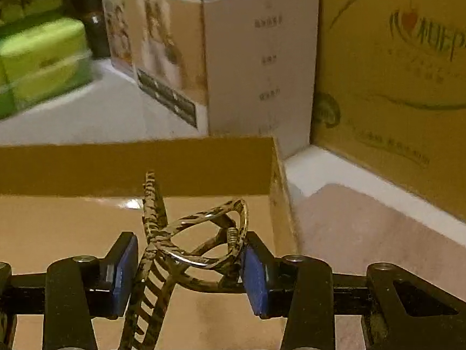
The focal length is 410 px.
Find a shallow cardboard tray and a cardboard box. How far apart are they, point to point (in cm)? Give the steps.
Shallow cardboard tray: at (28, 207), depth ≈ 36.3 cm
Cardboard box: at (223, 37), depth ≈ 29.5 cm
Difference in the image plane ≈ 22.9 cm
Depth difference = 36.3 - 29.5 = 6.8 cm
Total distance = √(difference in the image plane² + depth difference²) = √(22.9² + 6.8²) = 23.9 cm
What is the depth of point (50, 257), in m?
0.313
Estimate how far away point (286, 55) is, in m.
0.341
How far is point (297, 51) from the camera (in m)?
0.348
